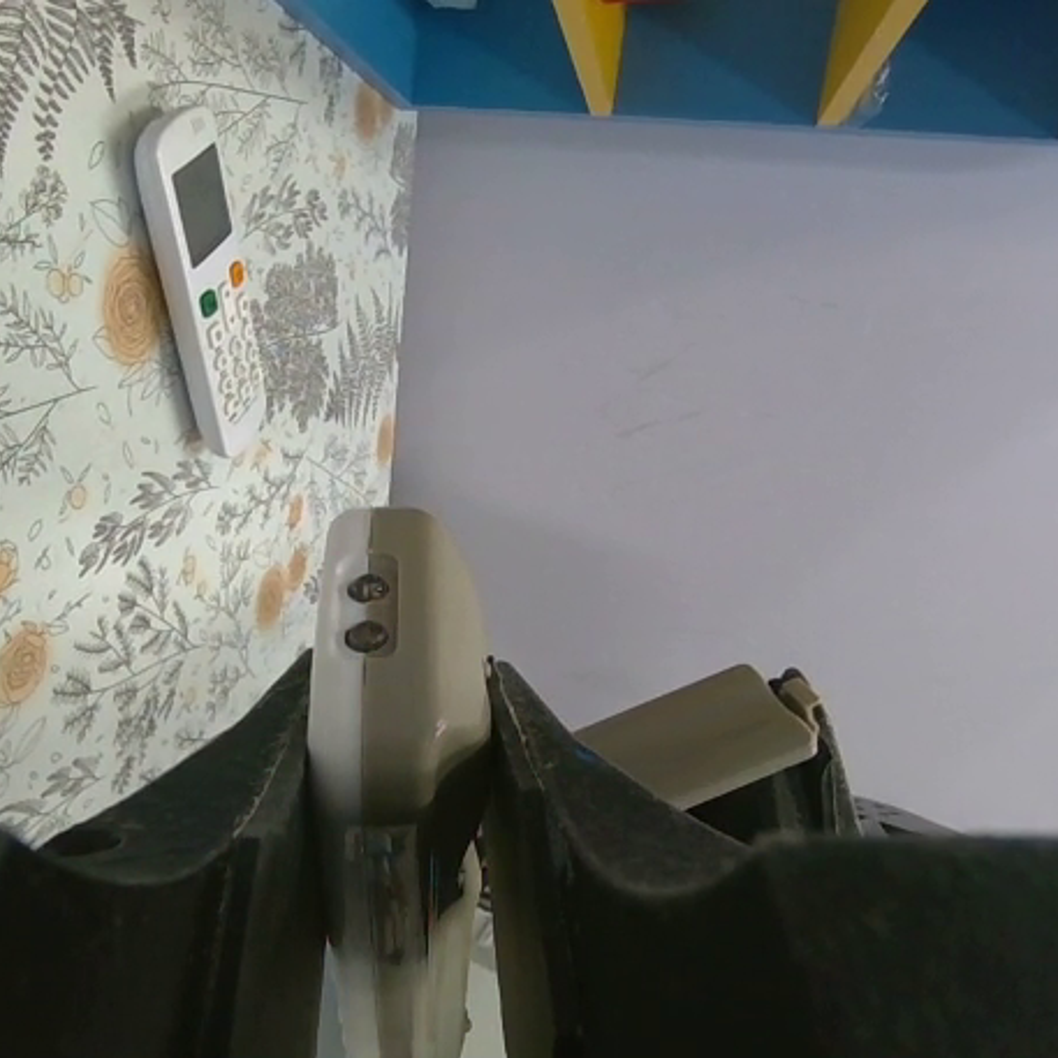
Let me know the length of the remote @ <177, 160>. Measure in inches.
Roughly 5.6 inches.
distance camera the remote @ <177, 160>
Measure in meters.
Roughly 0.328 meters.
